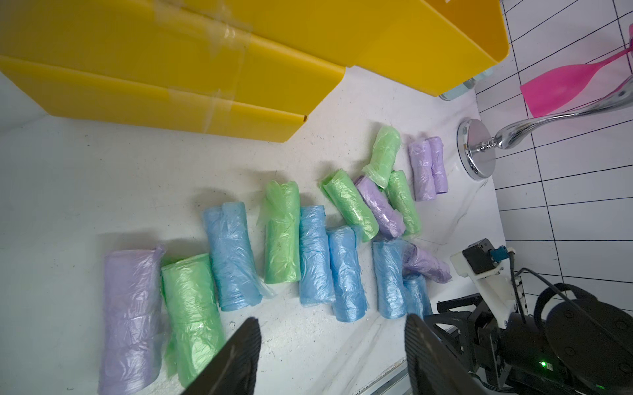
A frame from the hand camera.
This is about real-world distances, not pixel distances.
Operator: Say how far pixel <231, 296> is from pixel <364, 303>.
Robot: 16.8 centimeters
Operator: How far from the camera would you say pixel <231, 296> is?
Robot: 21.0 centimeters
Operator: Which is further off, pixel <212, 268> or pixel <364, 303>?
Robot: pixel <364, 303>
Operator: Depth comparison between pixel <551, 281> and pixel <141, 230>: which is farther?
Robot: pixel <551, 281>
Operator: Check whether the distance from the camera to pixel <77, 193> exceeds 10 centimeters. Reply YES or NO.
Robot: YES
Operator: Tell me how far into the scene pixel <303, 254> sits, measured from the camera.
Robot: 26.4 centimeters
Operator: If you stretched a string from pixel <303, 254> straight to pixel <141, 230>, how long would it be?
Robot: 16.0 centimeters
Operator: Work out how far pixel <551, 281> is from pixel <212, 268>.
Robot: 76.8 centimeters
